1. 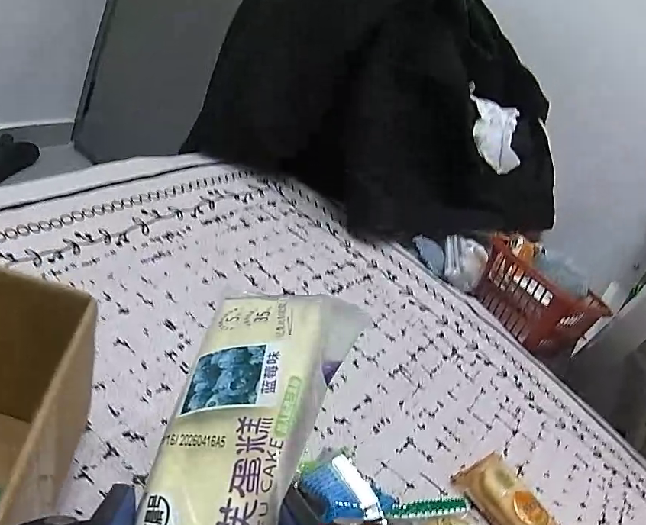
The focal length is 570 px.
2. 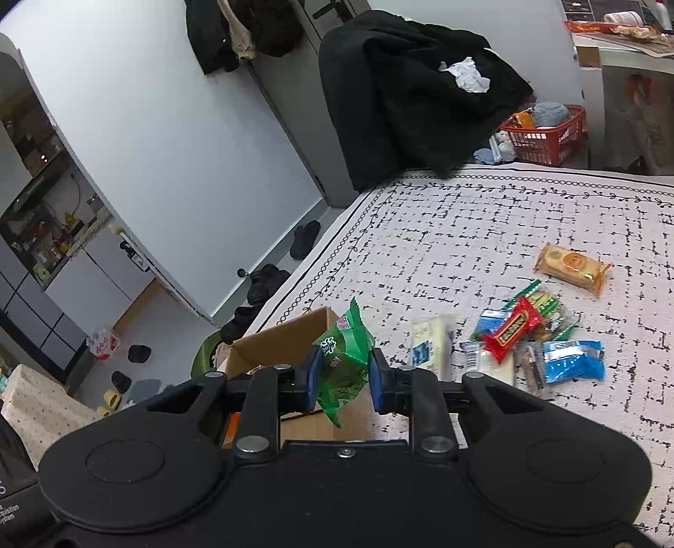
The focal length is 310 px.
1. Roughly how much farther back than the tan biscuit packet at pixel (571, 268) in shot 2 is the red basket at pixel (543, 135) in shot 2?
by 144 millimetres
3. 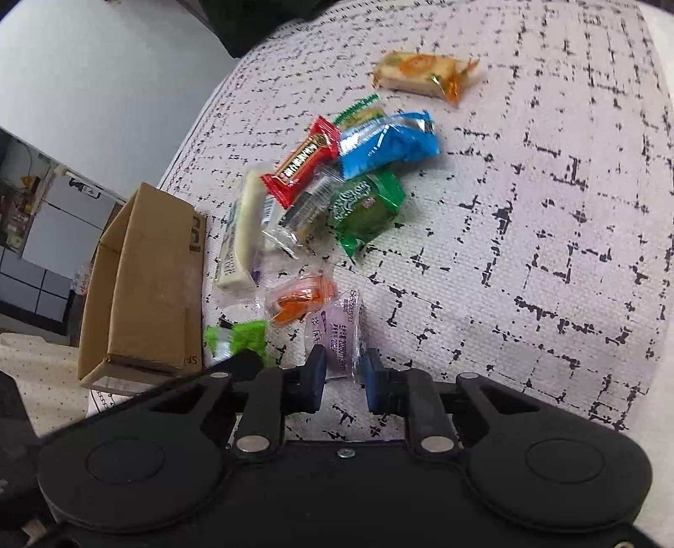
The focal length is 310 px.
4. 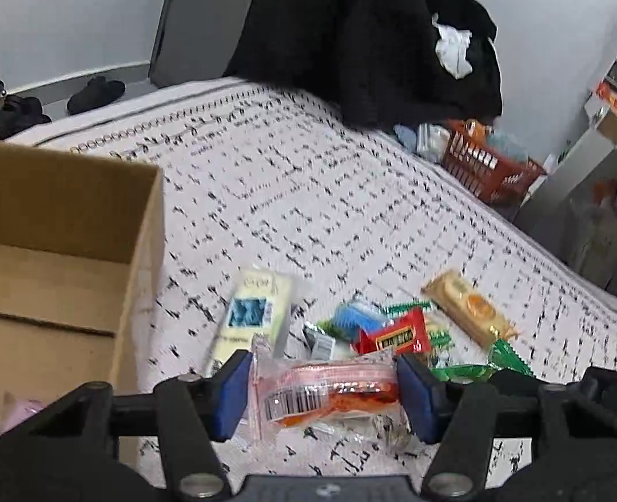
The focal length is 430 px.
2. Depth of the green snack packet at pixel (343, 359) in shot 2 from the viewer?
It's about 136 millimetres away.
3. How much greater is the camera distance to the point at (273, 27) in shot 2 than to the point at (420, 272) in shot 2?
Something like 437 millimetres.
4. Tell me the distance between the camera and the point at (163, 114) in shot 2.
1034 millimetres or so.
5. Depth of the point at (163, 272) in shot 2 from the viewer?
That's 1222 millimetres.
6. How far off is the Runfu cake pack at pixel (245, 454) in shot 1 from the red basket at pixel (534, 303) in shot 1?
It's about 510 millimetres.
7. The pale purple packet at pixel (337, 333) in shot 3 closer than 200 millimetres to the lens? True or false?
True.
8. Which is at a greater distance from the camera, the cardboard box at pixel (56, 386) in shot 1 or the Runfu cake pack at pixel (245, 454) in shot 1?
The cardboard box is farther.
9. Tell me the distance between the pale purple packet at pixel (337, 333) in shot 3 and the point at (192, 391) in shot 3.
The distance is about 79 millimetres.
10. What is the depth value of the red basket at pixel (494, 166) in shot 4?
It's 555 millimetres away.
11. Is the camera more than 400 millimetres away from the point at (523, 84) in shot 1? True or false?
True.
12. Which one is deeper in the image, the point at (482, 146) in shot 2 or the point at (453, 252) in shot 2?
The point at (482, 146) in shot 2, it's more distant.
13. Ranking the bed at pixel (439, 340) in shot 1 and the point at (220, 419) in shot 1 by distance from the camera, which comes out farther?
The bed at pixel (439, 340) in shot 1 is farther.
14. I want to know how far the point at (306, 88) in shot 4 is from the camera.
620 millimetres from the camera.
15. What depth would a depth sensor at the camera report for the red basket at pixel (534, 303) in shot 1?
Depth: 581 millimetres.
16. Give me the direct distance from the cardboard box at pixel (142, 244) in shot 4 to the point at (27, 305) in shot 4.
My estimate is 125 millimetres.
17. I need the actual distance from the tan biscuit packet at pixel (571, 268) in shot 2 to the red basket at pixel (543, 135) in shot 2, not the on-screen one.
Best guess: 295 millimetres.
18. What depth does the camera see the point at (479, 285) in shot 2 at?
370 millimetres from the camera.
